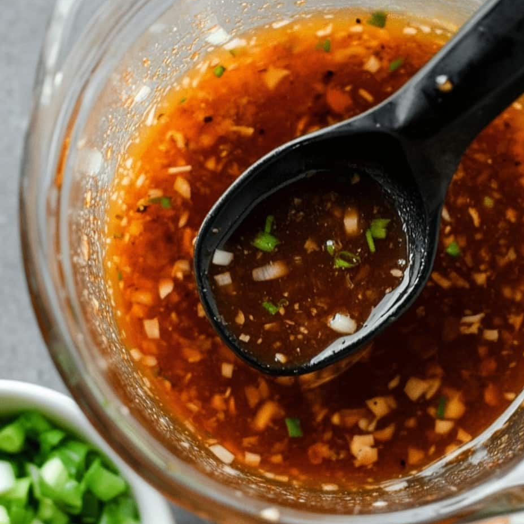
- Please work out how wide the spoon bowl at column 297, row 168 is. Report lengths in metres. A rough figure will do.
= 0.04
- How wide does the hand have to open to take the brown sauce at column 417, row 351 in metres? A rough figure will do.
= 0.09
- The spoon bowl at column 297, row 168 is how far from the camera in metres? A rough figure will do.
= 0.27
